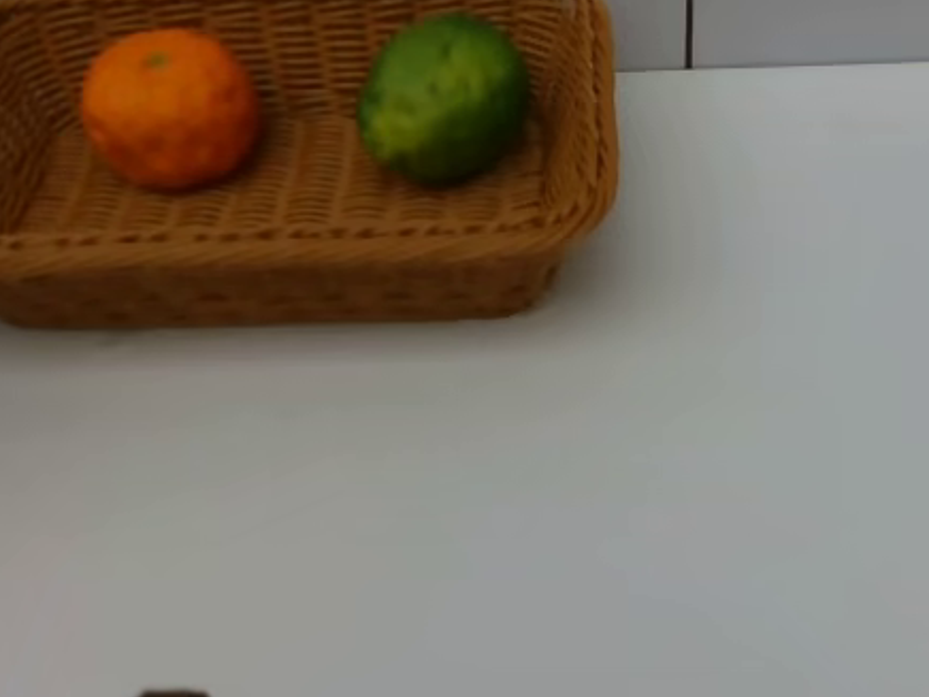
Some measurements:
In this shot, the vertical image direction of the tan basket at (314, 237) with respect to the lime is down.
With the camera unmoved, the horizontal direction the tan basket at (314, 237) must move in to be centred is right.
